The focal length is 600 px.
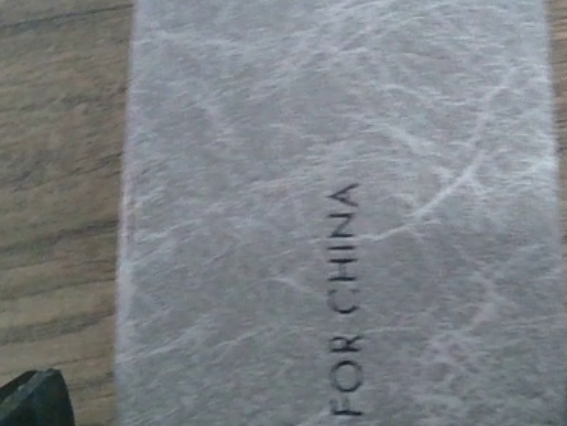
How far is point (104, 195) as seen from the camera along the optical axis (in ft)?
0.42

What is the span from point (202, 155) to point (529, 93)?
4.9 centimetres

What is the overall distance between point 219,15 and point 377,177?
35 millimetres

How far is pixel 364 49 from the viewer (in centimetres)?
8.9

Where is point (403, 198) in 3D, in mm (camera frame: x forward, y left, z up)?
(86, -17, 2)

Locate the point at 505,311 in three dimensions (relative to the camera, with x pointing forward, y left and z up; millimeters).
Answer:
(82, -31, -14)

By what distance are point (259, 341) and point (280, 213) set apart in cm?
1.8

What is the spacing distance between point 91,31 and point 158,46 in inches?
1.90

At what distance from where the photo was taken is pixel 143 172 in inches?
3.59

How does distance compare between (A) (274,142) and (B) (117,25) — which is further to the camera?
(B) (117,25)

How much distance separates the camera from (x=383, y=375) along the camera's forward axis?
83mm

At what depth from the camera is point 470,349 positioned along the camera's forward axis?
8.2 cm

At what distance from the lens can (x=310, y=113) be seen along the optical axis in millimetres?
89

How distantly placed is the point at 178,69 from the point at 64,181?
0.05 metres

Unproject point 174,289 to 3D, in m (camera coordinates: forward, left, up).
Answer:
(0.088, 0.016, -0.011)

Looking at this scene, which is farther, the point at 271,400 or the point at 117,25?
the point at 117,25

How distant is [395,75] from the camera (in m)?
0.09

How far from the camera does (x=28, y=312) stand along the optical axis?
12.7 cm

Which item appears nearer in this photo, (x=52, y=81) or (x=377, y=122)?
(x=377, y=122)

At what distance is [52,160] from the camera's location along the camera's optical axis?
0.427ft

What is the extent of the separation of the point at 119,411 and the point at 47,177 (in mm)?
63
